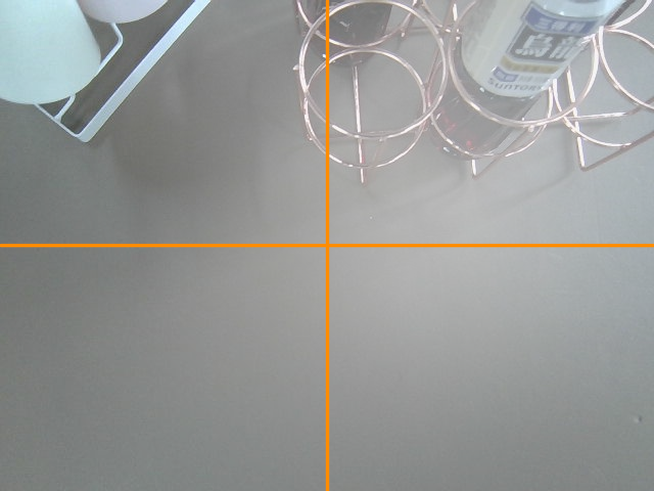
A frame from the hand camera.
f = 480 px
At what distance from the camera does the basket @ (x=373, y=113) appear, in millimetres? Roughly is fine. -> 394
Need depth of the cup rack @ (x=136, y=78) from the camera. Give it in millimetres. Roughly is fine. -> 395
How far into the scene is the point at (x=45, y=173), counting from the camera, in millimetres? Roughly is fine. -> 387
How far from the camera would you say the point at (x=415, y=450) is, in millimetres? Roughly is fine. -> 360
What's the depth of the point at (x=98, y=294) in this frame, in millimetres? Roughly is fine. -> 375
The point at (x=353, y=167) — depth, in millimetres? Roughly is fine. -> 372
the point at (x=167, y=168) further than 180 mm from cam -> yes
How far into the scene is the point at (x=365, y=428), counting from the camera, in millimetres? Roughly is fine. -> 363
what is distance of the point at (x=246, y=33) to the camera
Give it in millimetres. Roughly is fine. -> 403
